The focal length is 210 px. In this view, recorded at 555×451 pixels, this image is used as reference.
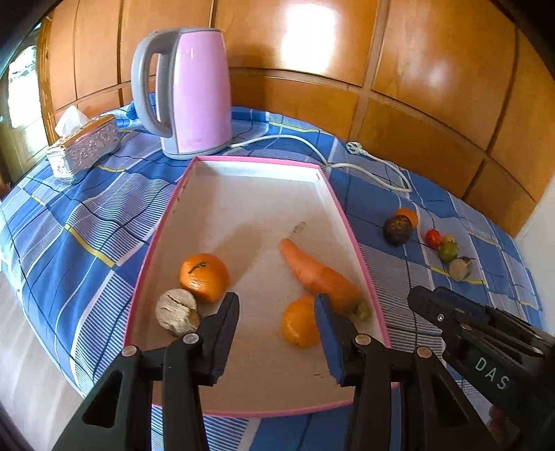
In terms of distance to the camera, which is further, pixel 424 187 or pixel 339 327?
pixel 424 187

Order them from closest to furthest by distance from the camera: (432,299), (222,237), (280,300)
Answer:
(432,299)
(280,300)
(222,237)

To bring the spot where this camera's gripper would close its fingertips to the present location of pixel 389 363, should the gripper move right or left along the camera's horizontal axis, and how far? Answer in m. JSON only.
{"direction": "right", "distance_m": 0.041}

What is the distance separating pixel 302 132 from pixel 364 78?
0.200 m

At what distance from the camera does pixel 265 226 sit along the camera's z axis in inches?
9.22

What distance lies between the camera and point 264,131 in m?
0.448

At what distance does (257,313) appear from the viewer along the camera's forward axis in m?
0.164

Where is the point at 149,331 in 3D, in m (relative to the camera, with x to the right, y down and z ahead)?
(-0.098, 0.070, 0.134)

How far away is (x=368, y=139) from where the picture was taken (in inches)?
17.03

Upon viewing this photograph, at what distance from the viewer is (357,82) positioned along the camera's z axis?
34.8cm

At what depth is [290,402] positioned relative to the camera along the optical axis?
0.118 meters

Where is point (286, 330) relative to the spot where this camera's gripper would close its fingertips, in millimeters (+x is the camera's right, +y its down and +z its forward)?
(8, 27, 9)

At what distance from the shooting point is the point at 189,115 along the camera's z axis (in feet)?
0.905

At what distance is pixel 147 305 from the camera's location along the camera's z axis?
0.140m

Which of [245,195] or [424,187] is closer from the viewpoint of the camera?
[245,195]

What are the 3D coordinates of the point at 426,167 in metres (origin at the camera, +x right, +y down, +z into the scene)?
(0.387, -0.190, 0.421)

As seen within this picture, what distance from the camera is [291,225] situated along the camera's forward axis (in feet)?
0.791

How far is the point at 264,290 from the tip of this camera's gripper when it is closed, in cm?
5.0

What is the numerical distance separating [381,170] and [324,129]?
0.169 metres

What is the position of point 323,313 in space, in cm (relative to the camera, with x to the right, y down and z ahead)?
(2.3, 3.5, 9.7)

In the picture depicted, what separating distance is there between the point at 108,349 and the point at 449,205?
614 mm

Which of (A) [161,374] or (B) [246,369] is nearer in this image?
(A) [161,374]

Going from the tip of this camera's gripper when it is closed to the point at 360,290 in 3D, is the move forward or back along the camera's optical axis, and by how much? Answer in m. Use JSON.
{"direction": "forward", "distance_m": 0.043}

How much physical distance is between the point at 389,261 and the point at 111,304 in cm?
29.9

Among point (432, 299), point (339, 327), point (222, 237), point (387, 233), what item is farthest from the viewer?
point (387, 233)

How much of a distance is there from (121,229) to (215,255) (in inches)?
4.95

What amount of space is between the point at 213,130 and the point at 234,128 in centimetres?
14.5
